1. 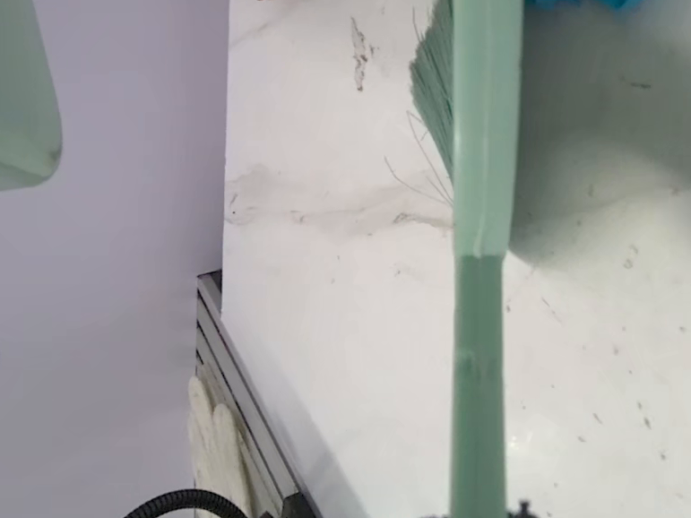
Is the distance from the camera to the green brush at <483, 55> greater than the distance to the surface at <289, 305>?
No
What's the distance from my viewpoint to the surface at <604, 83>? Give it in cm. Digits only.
13.9
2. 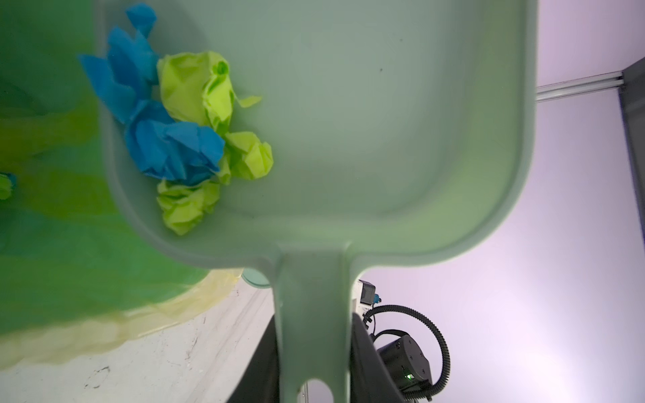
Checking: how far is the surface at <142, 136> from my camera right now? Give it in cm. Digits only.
8.5
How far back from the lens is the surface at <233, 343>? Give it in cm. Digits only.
50.4
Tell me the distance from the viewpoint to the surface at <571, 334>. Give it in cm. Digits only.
59.4
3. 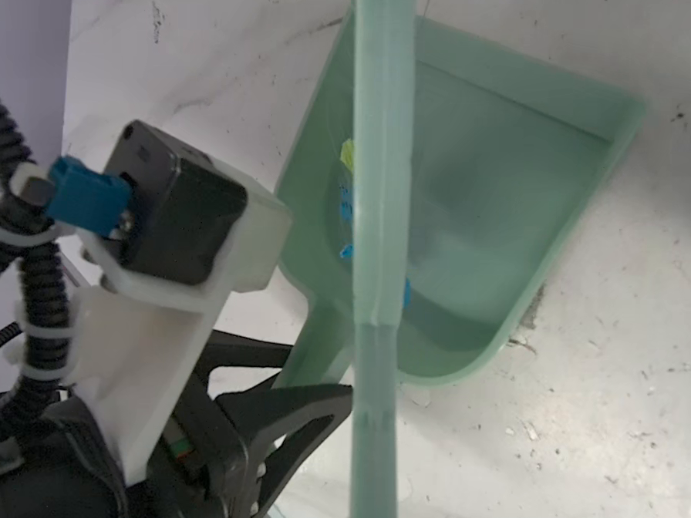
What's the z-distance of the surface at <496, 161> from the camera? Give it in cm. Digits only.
20.8
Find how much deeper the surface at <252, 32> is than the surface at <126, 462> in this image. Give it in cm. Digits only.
16.4
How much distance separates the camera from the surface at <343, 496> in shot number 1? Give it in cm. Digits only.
32.7
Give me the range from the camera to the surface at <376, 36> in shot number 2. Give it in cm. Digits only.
9.2
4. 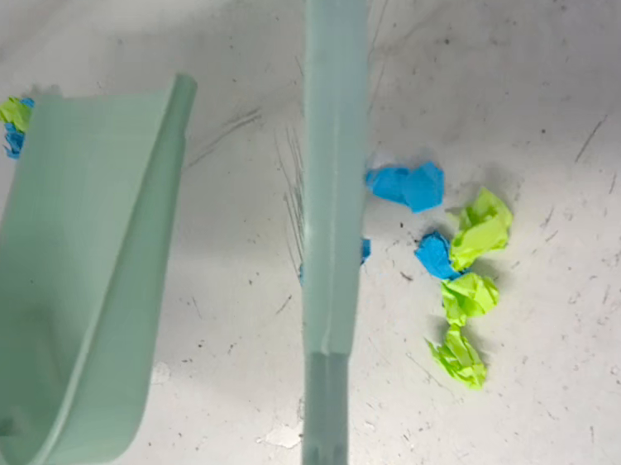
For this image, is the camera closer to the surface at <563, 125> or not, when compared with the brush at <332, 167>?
No
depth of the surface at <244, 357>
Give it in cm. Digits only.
29.7
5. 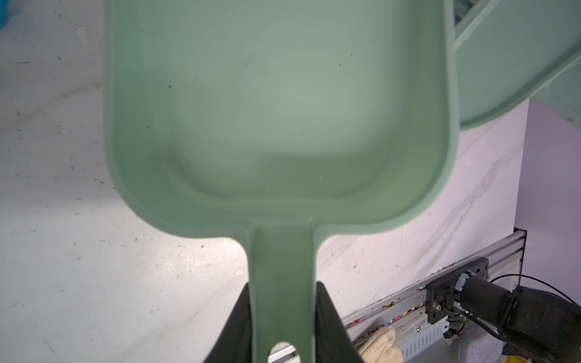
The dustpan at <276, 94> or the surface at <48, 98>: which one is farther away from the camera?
surface at <48, 98>
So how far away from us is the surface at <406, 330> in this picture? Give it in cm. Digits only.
34.0
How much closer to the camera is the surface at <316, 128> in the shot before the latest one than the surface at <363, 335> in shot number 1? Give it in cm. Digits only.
19.0
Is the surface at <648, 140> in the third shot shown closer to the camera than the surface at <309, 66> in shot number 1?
Yes
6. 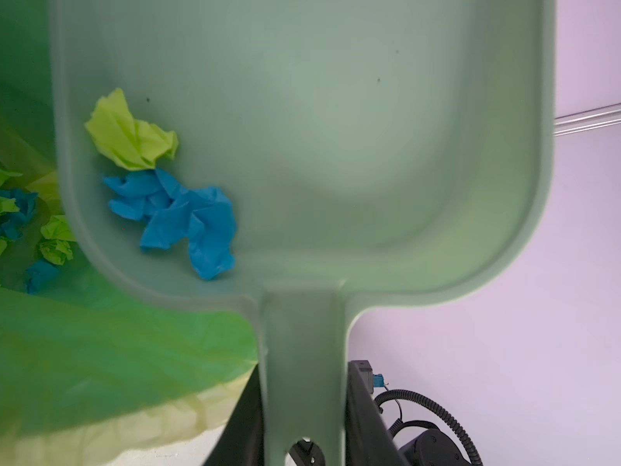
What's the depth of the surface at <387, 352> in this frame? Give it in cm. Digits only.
78.8
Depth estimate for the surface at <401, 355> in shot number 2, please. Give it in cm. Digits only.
34.6
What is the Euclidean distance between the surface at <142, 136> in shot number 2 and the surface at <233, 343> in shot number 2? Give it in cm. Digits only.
54.3
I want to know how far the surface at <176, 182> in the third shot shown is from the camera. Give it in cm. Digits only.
13.2
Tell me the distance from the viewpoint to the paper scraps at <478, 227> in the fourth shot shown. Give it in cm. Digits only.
23.8
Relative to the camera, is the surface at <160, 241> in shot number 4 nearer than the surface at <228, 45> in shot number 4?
Yes
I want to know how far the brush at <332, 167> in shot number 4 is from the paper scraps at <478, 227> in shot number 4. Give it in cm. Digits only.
16.4
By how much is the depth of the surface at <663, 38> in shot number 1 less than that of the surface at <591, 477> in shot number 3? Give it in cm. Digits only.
6.6
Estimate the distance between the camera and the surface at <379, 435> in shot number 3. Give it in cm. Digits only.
9.1
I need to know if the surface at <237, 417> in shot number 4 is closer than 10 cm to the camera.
No
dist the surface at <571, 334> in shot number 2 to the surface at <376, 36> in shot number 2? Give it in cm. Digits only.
90.7
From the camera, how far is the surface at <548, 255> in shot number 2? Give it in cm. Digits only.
62.0
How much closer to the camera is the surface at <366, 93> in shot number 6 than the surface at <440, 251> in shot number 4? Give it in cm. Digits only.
15.3
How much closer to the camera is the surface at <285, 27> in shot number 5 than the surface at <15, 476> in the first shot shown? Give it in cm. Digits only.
48.7
